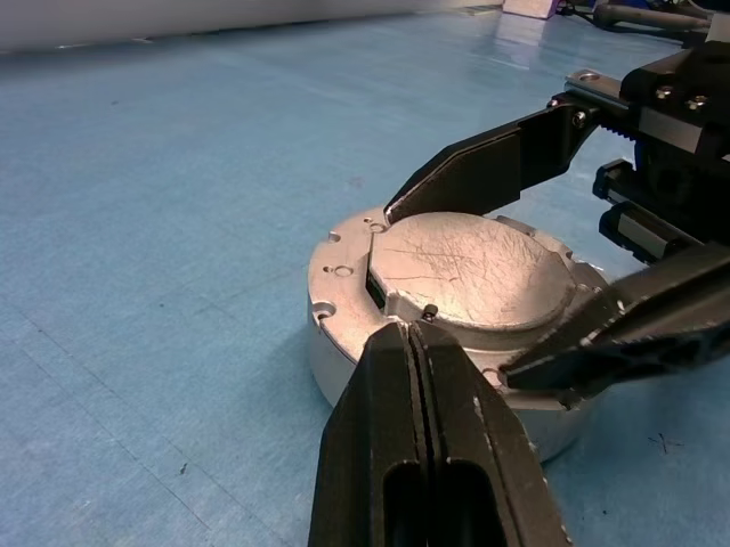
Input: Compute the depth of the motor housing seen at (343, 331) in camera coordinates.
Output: Around 0.112 metres.
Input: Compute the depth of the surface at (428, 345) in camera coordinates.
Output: Around 0.085 metres.
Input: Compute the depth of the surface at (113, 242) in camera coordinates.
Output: Around 0.195 metres.
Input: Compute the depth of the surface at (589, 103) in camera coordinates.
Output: Around 0.145 metres.
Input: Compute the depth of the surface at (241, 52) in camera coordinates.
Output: Around 0.451 metres.
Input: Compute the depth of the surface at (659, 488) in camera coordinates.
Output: Around 0.131 metres.
